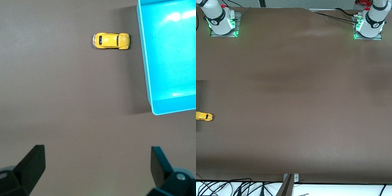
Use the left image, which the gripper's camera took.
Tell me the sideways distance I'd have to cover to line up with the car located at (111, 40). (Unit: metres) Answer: 0.014 m to the right
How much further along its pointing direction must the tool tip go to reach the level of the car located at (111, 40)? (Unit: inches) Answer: 15.0 in
